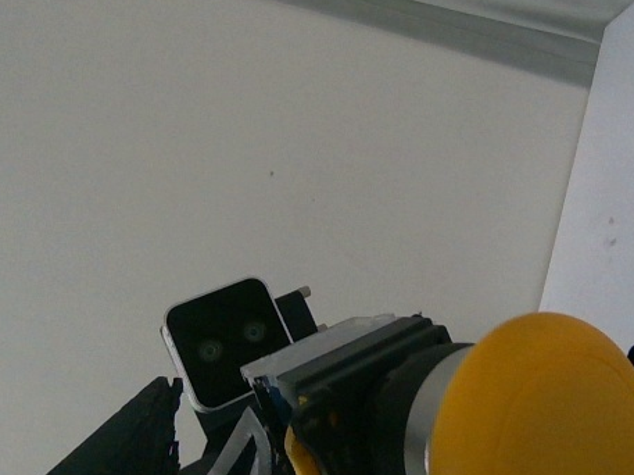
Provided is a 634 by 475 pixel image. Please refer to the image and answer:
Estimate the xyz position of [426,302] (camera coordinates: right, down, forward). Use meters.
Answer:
(0.160, 0.095, 0.801)

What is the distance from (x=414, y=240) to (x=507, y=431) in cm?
74.3

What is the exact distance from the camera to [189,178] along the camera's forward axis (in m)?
0.788

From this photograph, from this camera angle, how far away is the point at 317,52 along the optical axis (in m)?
0.789

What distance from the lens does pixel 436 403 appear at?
78 millimetres

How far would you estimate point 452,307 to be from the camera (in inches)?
31.58

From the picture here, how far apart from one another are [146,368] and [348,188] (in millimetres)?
390

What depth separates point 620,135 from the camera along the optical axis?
2.221 ft

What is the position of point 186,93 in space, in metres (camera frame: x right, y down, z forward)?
(-0.182, -0.201, 0.785)

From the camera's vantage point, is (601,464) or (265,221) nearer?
(601,464)

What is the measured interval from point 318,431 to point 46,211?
0.789 meters

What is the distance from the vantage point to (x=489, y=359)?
0.071 metres

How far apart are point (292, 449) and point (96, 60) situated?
793mm

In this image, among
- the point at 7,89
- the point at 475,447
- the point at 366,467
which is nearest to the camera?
the point at 475,447

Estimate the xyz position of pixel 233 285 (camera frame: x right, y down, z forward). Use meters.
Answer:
(-0.032, 0.019, 0.217)

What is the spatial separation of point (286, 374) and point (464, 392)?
52 millimetres

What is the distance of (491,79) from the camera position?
31.61 inches

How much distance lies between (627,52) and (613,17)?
88 mm

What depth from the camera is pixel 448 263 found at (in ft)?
2.631

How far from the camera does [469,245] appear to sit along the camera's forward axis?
2.635 feet

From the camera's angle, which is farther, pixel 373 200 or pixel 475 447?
pixel 373 200

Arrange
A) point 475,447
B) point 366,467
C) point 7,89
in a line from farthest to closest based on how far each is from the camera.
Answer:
point 7,89
point 366,467
point 475,447

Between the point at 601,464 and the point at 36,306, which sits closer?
the point at 601,464
